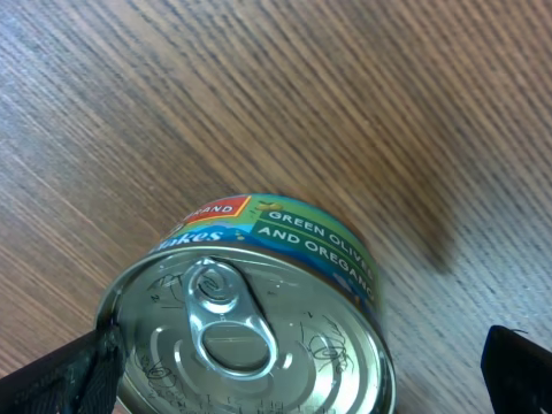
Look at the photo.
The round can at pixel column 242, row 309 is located 0.7in from the end effector's fingertips.
